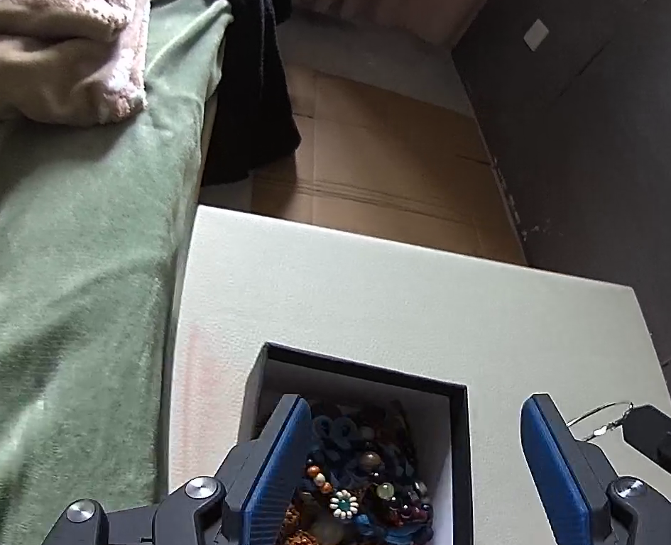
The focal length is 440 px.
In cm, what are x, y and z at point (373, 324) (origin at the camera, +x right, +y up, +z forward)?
(2.4, -3.3, 27.7)

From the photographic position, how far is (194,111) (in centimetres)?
35.2

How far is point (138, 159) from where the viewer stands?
0.962 feet

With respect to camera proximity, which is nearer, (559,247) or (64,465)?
(64,465)

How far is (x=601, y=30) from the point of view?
32.53 inches

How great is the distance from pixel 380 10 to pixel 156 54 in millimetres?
1259

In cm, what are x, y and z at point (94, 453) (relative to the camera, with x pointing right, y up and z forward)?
(-12.7, -8.9, 18.5)

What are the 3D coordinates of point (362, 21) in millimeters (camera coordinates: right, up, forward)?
(62, 898, 1384)

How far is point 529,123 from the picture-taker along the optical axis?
3.550 ft

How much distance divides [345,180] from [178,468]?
857 mm

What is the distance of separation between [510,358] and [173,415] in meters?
0.23

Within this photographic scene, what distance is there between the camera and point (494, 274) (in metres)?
0.34

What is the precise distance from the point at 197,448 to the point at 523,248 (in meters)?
1.03

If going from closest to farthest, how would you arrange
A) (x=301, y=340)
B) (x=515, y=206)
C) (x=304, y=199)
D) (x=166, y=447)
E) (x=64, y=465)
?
(x=64, y=465)
(x=166, y=447)
(x=301, y=340)
(x=304, y=199)
(x=515, y=206)

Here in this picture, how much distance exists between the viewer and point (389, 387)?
0.676 ft

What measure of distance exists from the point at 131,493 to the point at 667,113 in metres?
1.00

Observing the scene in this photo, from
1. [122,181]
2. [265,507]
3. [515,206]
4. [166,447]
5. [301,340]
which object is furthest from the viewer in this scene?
[515,206]

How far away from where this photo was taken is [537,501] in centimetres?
24.0

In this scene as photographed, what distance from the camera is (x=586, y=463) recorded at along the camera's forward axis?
0.250 ft

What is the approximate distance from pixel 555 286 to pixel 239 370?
11.10 inches

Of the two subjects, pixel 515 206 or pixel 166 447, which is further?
pixel 515 206

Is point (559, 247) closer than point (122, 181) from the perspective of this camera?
No

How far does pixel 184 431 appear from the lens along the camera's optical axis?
0.671 ft
